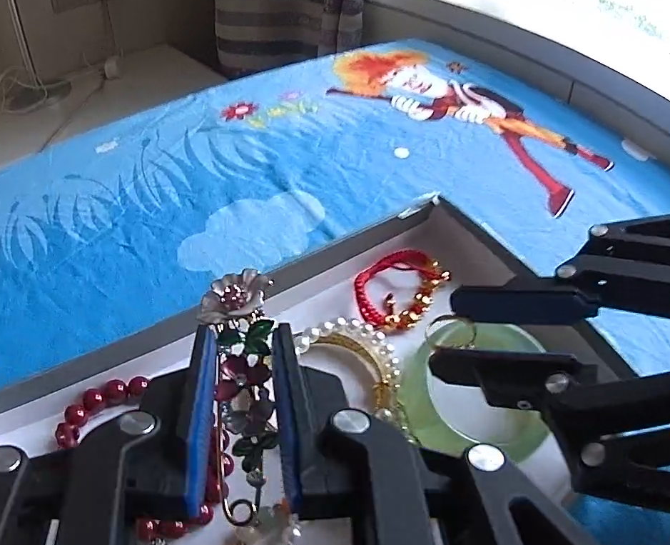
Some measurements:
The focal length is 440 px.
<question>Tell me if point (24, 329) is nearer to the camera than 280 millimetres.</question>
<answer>Yes.</answer>
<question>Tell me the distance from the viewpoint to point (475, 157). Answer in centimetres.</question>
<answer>35.8 centimetres from the camera.</answer>
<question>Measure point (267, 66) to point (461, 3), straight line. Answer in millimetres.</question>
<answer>Estimated: 444 millimetres.</answer>
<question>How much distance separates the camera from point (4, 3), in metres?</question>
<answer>I'd estimate 0.631 metres.</answer>
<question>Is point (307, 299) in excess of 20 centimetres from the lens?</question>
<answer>Yes.</answer>
